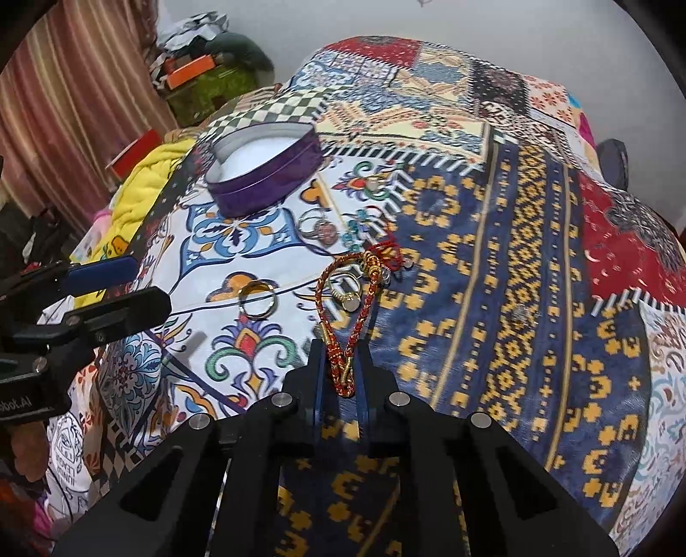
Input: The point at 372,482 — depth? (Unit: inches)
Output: 3.3
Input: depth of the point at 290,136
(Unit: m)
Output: 0.205
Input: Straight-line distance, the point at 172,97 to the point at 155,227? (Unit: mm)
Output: 1614
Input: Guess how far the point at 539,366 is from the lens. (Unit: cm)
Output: 10.4
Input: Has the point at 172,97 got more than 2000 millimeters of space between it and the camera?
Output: nope
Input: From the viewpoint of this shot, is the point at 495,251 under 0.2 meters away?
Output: yep
